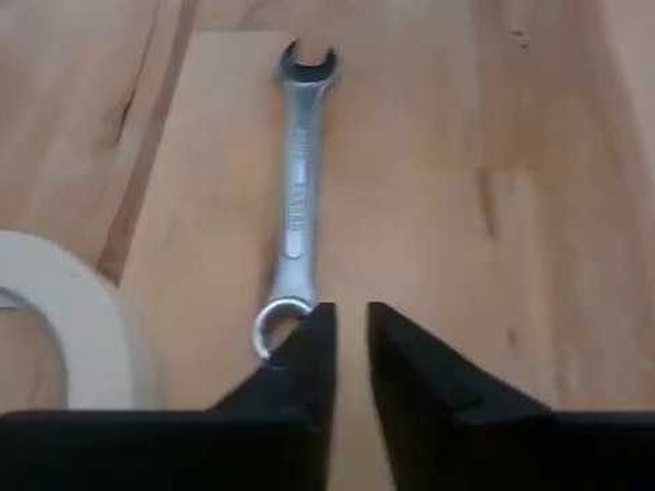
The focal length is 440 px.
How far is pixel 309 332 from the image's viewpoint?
0.087 metres

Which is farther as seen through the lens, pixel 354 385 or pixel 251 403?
pixel 354 385

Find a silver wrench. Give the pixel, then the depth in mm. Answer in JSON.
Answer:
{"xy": [295, 192], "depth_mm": 152}

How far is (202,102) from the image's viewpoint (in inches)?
6.88

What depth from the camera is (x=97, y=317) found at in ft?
0.396

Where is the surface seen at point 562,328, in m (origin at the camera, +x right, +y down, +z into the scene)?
(0.069, 0.024, 0.131)

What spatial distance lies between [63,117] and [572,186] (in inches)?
7.63

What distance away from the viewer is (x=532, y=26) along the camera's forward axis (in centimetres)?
18.3

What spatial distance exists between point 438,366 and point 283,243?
82 millimetres

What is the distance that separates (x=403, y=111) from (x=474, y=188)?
0.041 meters

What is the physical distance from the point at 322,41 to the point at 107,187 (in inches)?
4.13

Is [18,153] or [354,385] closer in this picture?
[354,385]

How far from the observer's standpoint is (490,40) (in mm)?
181

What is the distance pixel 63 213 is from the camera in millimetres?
156

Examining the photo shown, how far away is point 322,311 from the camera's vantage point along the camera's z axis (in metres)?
0.099

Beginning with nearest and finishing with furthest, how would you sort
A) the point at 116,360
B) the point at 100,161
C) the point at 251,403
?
the point at 251,403
the point at 116,360
the point at 100,161

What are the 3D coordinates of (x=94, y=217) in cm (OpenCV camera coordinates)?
(-8.3, -1.0, 15.5)

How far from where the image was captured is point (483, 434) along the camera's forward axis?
5.0 centimetres
